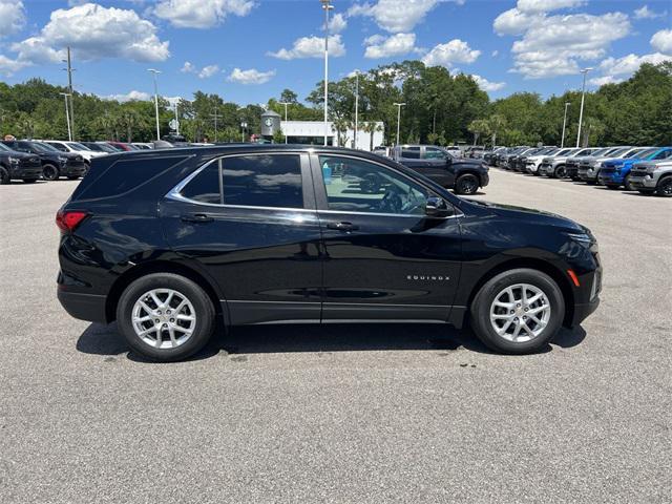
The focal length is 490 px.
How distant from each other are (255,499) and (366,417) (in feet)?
3.25

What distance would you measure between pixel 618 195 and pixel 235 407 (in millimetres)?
19200

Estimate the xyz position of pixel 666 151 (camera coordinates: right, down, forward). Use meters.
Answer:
(12.46, -3.78, 18.38)

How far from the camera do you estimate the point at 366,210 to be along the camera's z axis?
4.00 metres

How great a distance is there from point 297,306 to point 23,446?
79.3 inches

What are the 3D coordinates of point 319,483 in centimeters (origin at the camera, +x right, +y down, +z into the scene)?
(-9, 122, 257)

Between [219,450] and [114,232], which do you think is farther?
[114,232]

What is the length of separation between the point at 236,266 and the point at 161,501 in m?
1.85

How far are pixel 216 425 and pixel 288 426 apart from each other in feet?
1.50

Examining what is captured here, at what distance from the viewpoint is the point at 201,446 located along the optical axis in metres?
2.89

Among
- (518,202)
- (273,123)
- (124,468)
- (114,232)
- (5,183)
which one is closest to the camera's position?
(124,468)

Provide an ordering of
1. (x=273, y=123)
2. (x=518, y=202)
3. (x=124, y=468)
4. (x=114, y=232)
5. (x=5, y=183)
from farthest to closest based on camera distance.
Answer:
(x=273, y=123)
(x=5, y=183)
(x=518, y=202)
(x=114, y=232)
(x=124, y=468)

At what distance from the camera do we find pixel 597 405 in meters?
3.36

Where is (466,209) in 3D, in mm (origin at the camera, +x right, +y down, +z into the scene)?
(1096, -356, 4082)

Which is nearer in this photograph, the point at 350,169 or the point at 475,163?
the point at 350,169

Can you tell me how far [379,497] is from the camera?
2463mm

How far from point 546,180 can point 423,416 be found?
2772 cm

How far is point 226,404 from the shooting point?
11.0 ft

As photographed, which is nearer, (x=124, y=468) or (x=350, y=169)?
(x=124, y=468)

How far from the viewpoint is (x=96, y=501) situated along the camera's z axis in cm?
242

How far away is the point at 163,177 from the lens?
3.98m

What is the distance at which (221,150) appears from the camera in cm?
408

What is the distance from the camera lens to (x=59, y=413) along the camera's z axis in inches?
127
